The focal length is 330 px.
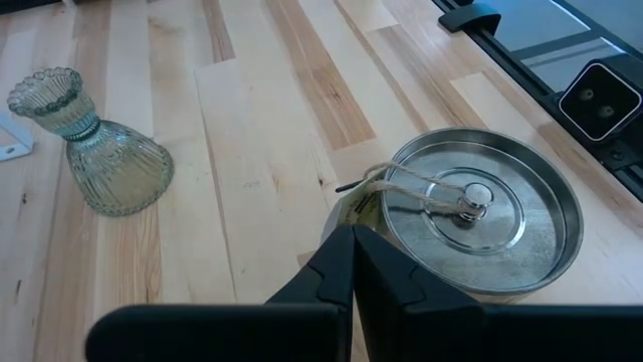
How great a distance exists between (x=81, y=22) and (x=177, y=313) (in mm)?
535

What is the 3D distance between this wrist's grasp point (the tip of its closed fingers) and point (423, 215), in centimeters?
4.1

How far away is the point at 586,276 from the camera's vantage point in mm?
205

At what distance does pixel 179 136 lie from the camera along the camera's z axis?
11.61 inches

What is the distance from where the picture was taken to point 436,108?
0.293m

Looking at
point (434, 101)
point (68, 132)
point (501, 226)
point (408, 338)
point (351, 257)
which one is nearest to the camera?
point (408, 338)

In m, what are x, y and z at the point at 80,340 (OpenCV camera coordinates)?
(-0.153, 0.099, 0.203)

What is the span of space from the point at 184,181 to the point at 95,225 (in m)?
0.073

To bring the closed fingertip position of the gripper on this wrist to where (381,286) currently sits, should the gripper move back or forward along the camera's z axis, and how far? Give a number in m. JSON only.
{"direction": "back", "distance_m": 0.039}

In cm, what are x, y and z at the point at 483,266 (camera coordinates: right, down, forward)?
(6.1, 3.2, 12.4)

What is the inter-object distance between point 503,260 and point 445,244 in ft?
0.074

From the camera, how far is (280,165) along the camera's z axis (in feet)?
0.881

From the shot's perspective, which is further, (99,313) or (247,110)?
(247,110)

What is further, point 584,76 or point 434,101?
point 434,101

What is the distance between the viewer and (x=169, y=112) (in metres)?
0.313

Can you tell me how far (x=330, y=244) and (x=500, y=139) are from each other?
0.368ft

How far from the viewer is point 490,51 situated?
33.0 centimetres

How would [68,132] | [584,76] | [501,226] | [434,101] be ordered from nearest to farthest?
[501,226], [68,132], [584,76], [434,101]

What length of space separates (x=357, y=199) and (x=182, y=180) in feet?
0.591

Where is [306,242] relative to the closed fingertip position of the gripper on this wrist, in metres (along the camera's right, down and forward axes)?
(-0.022, 0.022, 0.120)

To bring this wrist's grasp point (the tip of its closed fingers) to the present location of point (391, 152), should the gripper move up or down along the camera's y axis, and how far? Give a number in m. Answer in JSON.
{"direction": "up", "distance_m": 0.045}

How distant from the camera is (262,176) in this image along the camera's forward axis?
26.4 cm

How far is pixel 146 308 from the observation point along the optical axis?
0.115 ft

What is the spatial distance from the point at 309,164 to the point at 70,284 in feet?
0.626

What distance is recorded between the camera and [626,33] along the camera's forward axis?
1717mm

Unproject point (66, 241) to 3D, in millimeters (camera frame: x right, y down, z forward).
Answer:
(-194, 44, 243)

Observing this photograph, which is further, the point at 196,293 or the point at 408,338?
the point at 196,293
